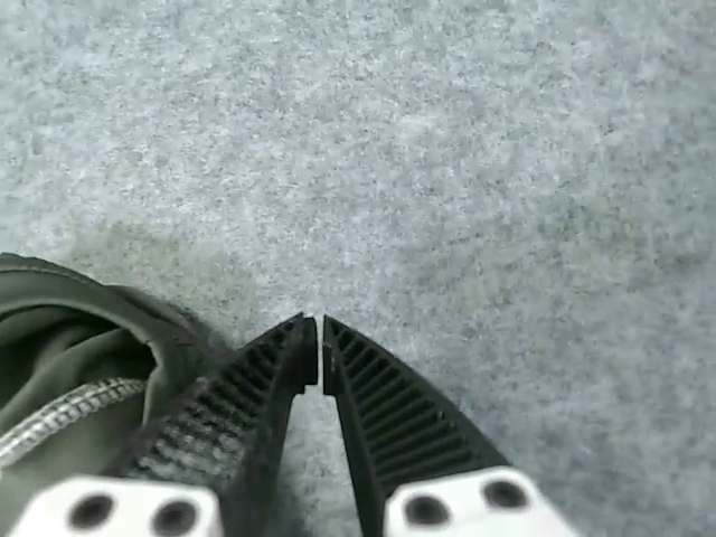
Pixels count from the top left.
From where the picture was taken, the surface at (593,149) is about 0.15 m away.
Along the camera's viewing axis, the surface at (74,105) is 0.20 m out.
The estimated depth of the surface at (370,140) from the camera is 0.17 m.
